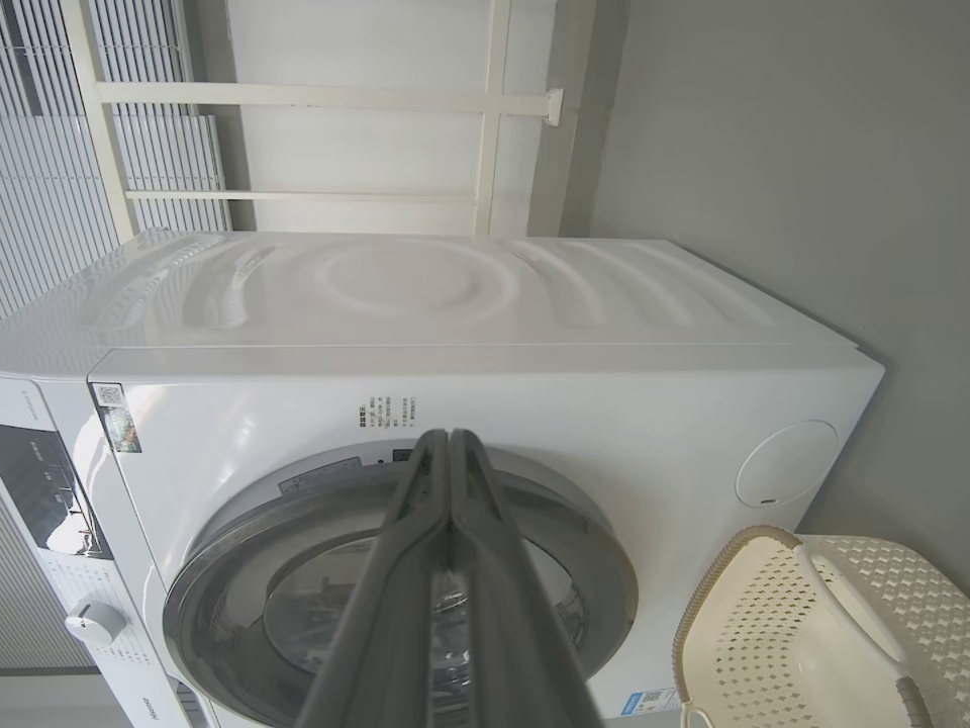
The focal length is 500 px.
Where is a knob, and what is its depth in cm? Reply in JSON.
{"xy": [93, 623], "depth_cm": 54.1}
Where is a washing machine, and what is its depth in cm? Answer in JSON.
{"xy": [200, 402], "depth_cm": 40.8}
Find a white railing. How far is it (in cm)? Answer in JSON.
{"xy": [492, 102], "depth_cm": 111.8}
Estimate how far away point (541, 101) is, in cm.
112.3
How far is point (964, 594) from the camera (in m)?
0.39
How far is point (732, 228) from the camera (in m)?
0.69
